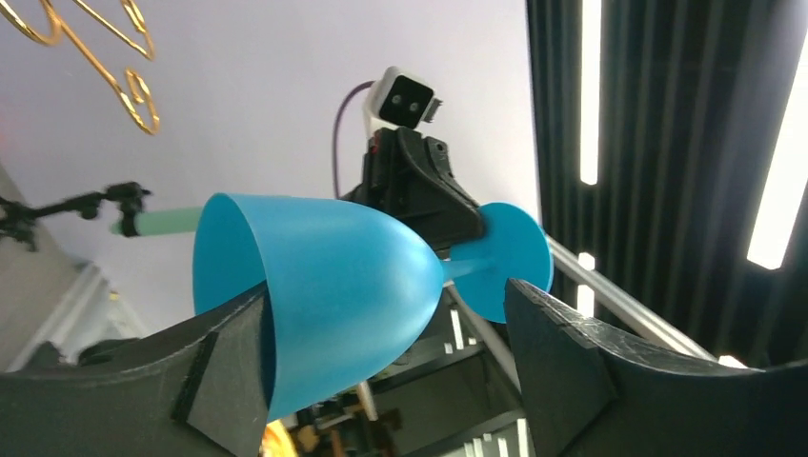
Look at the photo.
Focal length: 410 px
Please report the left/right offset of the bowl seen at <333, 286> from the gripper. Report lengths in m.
Left 0.020 m.
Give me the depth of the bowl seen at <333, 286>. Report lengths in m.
0.136 m.
